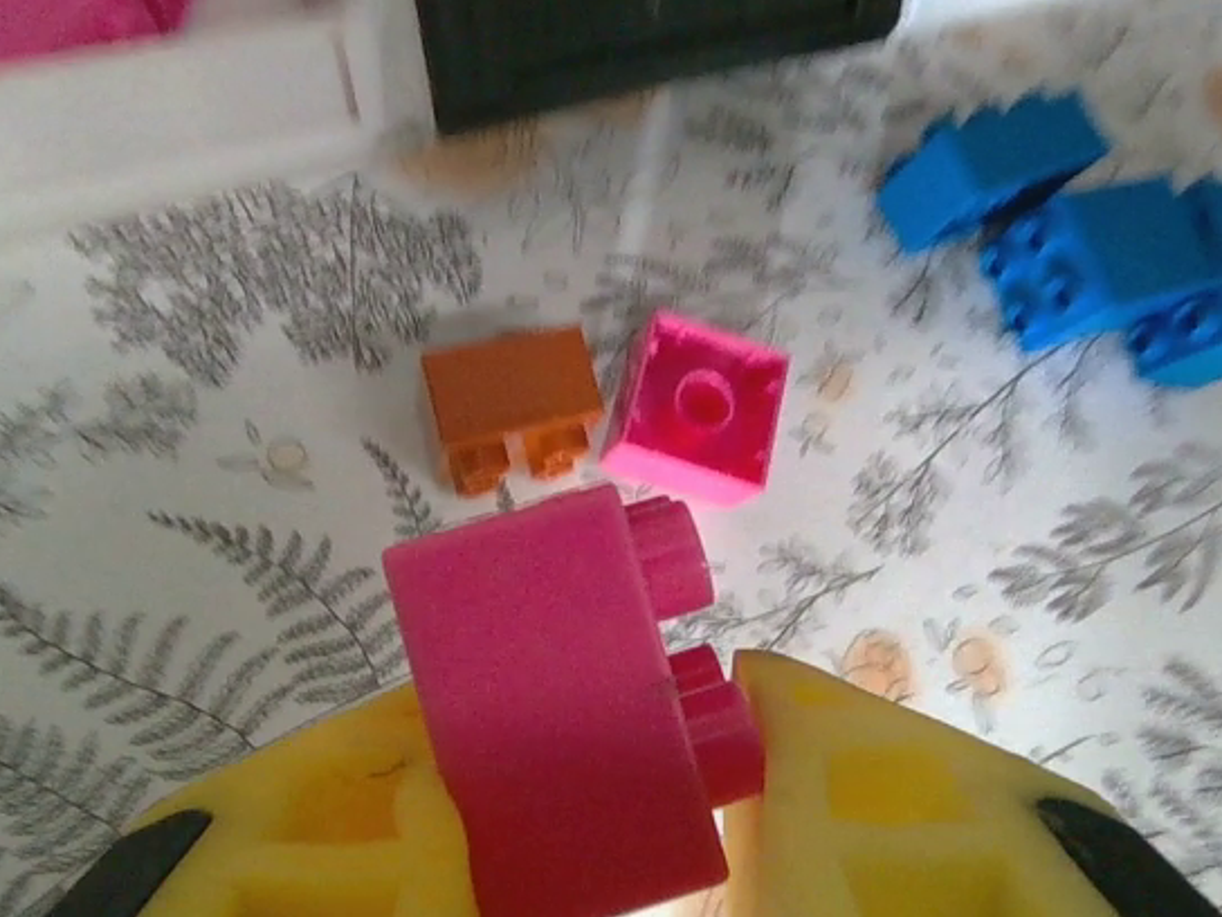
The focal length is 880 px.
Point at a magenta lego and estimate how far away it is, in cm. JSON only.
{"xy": [549, 715], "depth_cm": 7.1}
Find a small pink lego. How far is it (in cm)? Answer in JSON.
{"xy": [697, 405], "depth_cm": 18.3}
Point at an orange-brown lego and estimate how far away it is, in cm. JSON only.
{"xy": [511, 405], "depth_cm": 16.3}
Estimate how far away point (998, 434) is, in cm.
22.3
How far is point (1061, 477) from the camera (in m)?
0.224
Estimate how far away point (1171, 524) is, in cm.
22.7
